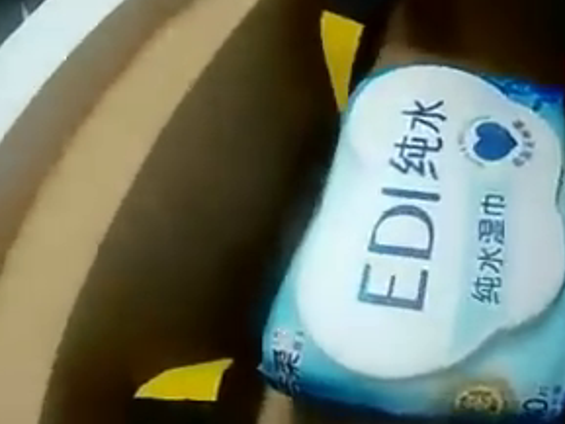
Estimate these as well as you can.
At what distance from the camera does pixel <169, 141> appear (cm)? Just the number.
11.9

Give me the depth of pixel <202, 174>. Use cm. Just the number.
13.2

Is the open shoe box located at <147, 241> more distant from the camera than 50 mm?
Yes.

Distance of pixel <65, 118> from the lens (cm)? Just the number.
22.9

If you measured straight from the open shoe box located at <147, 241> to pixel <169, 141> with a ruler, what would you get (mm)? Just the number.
29

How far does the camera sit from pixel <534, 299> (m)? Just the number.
0.088

